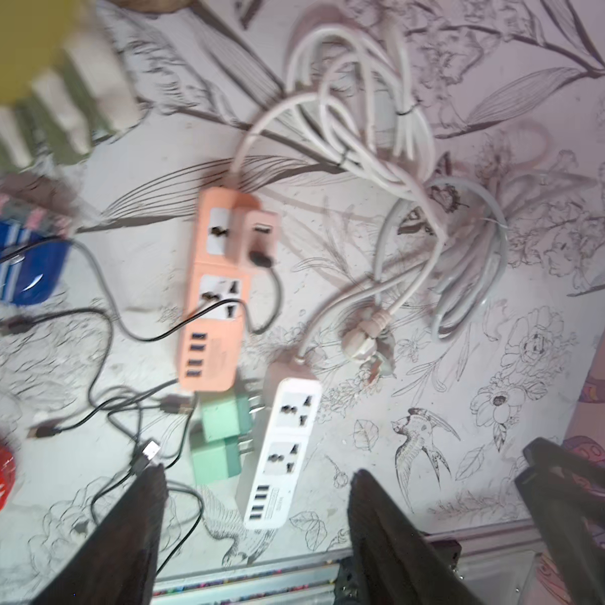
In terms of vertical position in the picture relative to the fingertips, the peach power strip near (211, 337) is further up.
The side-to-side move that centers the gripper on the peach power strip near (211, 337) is 1.5 in to the left.
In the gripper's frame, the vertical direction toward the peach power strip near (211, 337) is down.
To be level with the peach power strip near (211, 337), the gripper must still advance 6.9 in.
